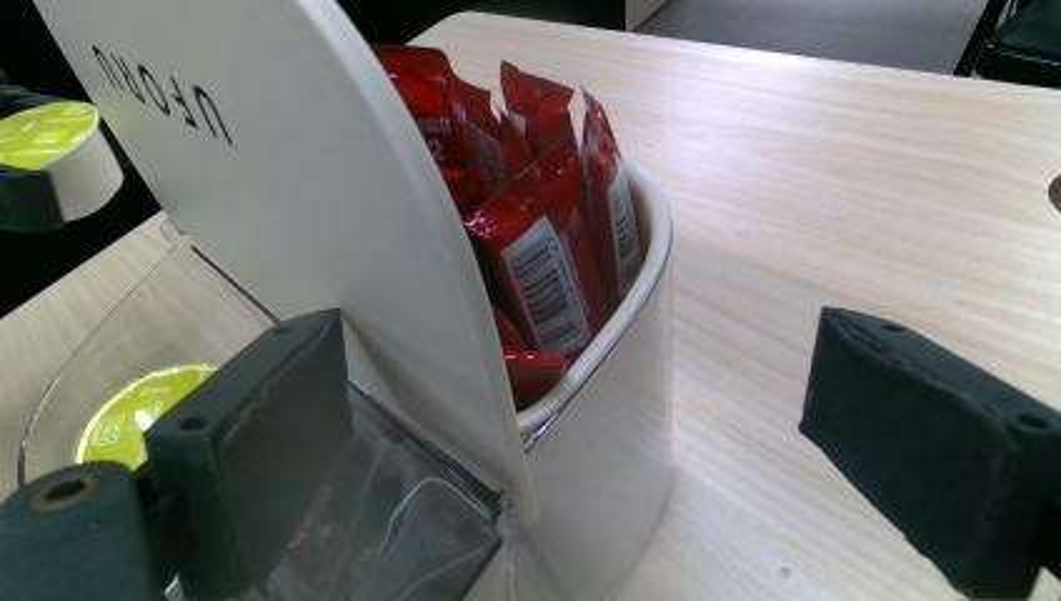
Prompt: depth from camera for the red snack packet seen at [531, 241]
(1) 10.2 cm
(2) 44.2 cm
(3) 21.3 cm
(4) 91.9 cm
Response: (1) 10.2 cm

